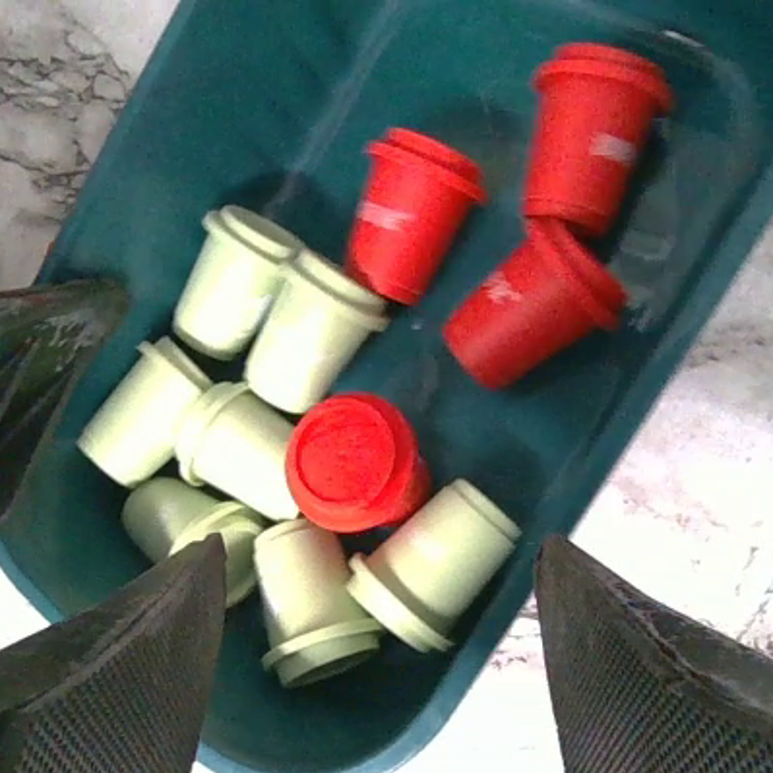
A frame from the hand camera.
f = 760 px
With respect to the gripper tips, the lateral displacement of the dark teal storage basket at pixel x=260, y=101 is 3.5 cm left.
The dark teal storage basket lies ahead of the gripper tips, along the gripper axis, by 15.5 cm.
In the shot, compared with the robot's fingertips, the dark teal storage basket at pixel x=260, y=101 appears higher.
